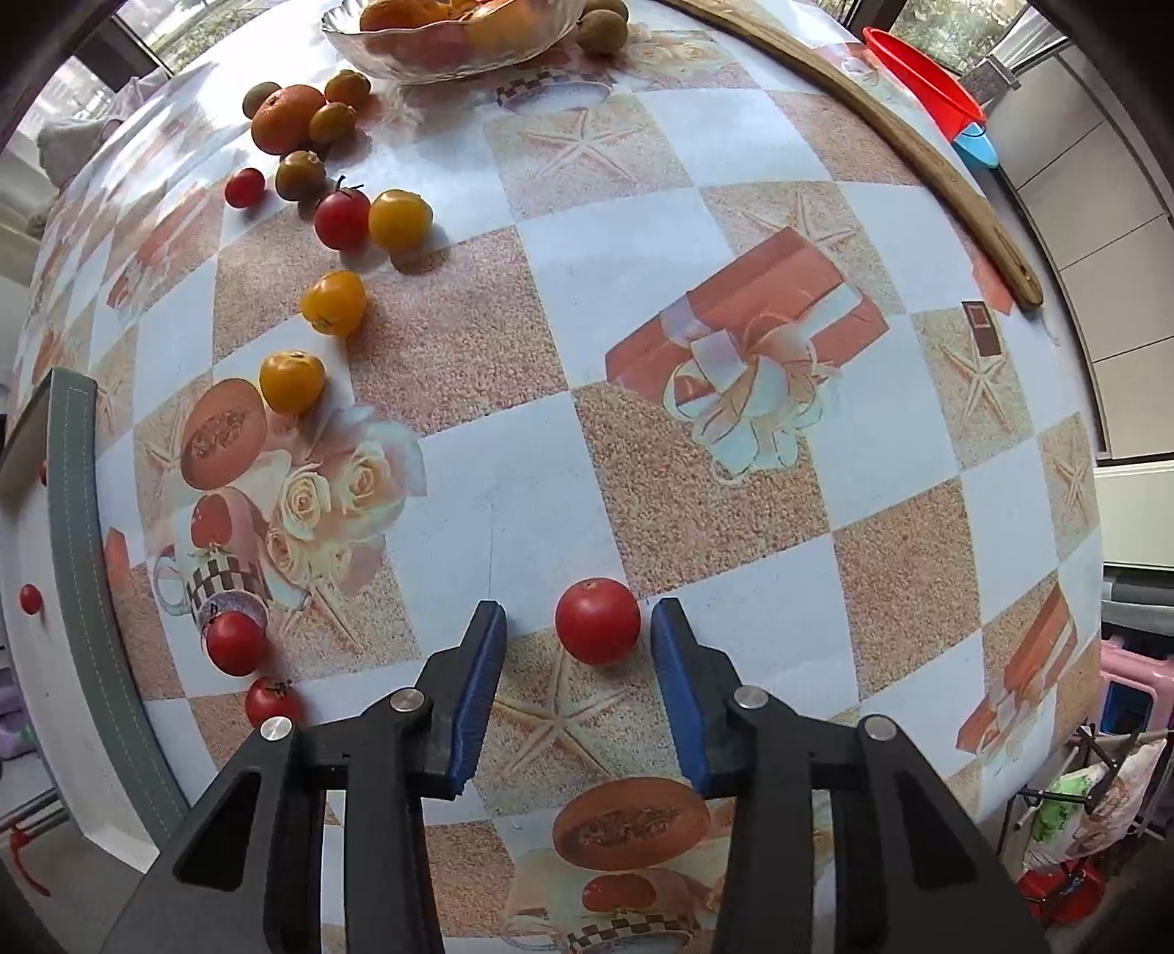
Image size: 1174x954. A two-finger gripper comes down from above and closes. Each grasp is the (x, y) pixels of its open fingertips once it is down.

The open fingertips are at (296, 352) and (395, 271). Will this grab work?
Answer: No

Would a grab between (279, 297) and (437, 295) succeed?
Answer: Yes

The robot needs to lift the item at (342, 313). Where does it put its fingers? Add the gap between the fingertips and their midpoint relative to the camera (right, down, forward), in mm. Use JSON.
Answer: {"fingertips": [[294, 315], [400, 308]], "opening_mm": 44, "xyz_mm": [-77, -63, 126]}

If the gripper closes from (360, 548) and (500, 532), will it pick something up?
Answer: No

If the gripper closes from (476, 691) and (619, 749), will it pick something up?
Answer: No

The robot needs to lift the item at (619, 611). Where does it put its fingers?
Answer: [[519, 622], [677, 611]]

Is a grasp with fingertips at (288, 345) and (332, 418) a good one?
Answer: Yes

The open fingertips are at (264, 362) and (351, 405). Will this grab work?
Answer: Yes

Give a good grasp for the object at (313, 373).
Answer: [[266, 328], [356, 454]]

